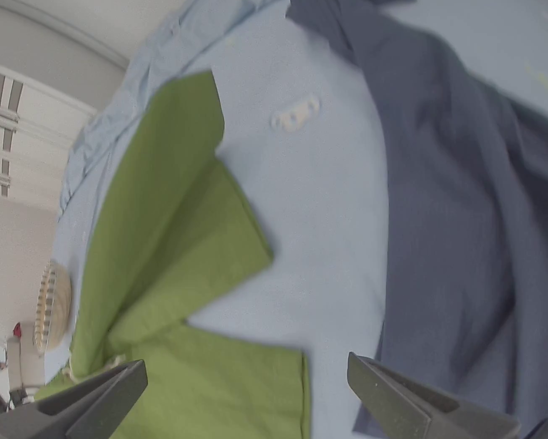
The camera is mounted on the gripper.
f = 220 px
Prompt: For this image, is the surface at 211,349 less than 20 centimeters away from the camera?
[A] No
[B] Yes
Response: B

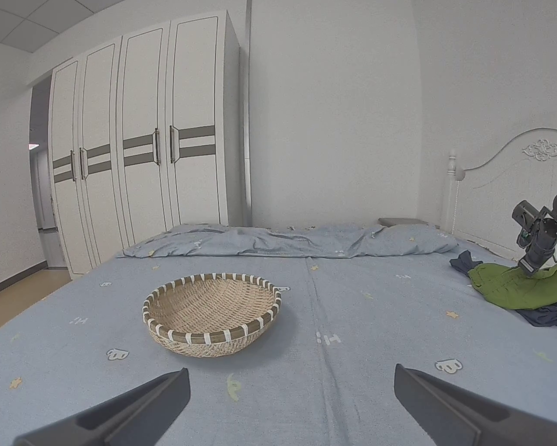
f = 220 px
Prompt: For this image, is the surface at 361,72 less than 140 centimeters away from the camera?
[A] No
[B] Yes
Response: A

